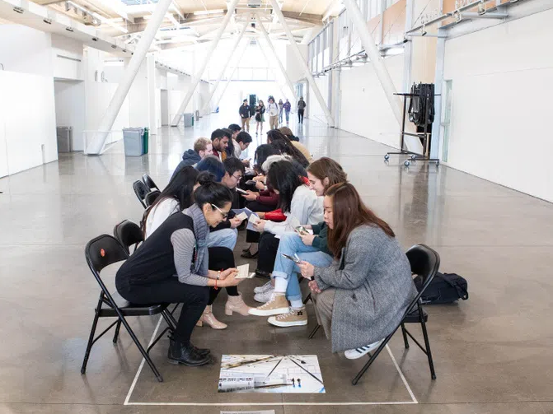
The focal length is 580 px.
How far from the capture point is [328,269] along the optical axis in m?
3.61

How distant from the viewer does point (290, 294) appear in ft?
14.9

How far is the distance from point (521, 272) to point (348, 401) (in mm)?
3366

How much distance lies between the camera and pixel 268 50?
63.3 metres

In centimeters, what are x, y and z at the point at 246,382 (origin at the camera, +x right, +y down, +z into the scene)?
(-19, 108, 355)

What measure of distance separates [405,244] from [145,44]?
11612 millimetres

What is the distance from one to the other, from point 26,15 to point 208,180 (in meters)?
11.3

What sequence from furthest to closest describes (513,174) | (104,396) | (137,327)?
(513,174) > (137,327) > (104,396)

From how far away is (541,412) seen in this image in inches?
131

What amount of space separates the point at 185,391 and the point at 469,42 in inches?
478

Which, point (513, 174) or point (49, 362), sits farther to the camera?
point (513, 174)

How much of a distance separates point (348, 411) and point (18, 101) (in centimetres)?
1241

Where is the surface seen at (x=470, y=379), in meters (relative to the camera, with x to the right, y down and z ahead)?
(1.22, 1.09, 3.70)

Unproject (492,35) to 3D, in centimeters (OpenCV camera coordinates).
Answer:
(442, -352, 1212)

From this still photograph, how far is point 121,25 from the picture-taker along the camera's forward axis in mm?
27685

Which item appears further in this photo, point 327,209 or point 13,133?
point 13,133

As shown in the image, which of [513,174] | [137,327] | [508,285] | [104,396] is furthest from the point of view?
[513,174]

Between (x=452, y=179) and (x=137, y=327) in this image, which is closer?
(x=137, y=327)

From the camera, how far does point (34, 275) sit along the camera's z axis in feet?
18.4

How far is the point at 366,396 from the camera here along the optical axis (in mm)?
3447

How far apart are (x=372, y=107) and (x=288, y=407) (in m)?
20.9

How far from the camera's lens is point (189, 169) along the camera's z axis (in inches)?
166

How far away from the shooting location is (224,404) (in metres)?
3.29
